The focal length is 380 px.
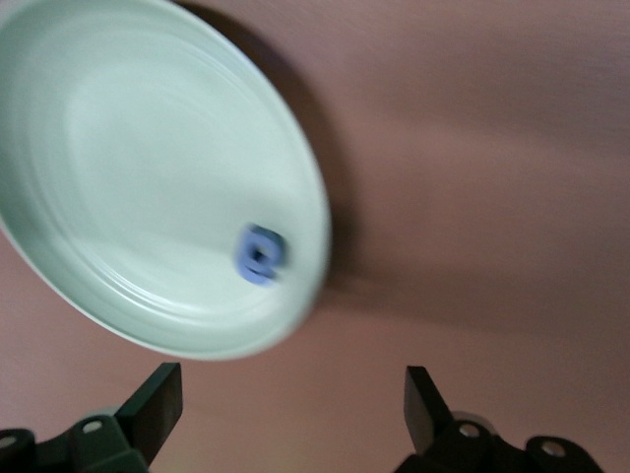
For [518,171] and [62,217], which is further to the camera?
[62,217]

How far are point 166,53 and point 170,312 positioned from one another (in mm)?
156

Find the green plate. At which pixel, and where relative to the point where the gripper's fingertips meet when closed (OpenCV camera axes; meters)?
(59, 69), offset (-0.119, -0.148, 0.025)

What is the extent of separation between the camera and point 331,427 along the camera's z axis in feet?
0.932

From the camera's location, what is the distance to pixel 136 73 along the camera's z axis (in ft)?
0.601

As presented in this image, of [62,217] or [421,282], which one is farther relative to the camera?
[62,217]

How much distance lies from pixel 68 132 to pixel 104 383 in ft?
0.739

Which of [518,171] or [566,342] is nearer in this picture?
[518,171]

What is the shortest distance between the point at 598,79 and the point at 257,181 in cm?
15.1

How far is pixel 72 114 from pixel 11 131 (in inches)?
1.45

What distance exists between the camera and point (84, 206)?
0.231 meters

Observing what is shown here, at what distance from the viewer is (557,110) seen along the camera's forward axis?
0.153m

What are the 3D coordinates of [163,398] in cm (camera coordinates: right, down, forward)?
(-5.4, 5.5, 13.3)

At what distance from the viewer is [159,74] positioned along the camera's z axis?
0.592 feet

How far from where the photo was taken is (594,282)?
7.22 inches

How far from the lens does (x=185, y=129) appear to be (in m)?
0.192

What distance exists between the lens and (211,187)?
0.204m

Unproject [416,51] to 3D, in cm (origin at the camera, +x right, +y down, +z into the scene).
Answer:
(4.0, -7.7, 15.4)
